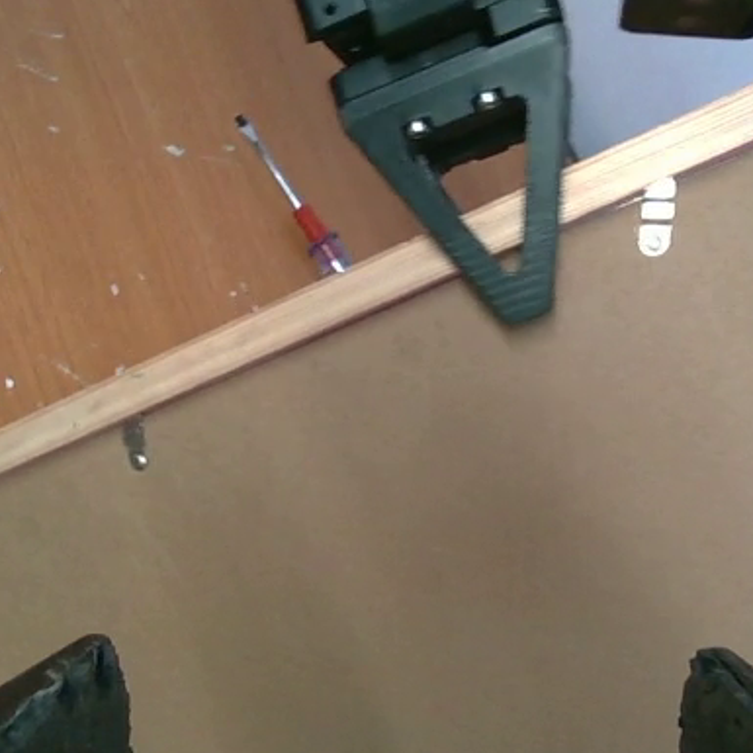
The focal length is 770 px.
- Scanning this photo from bottom to top, which of the small metal clip at (132, 433) or the screwdriver at (327, 249) do you reach last?
(A) the small metal clip
(B) the screwdriver
- (B) the screwdriver
- Drawing a vertical divider line midway between the screwdriver at (327, 249) and the small metal clip at (132, 433), which side of it is the small metal clip at (132, 433) on, right or left?
(A) left
(B) right
- (A) left
- To get the screwdriver at (327, 249) sliding toward the small metal clip at (132, 433), which side of it do I hit, left or right, camera view?
(A) left
(B) right
- (B) right
- Suppose the small metal clip at (132, 433) were placed in the screwdriver at (327, 249)'s spot. Would it appear larger in the camera image than it does now?
(A) no
(B) yes
- (A) no
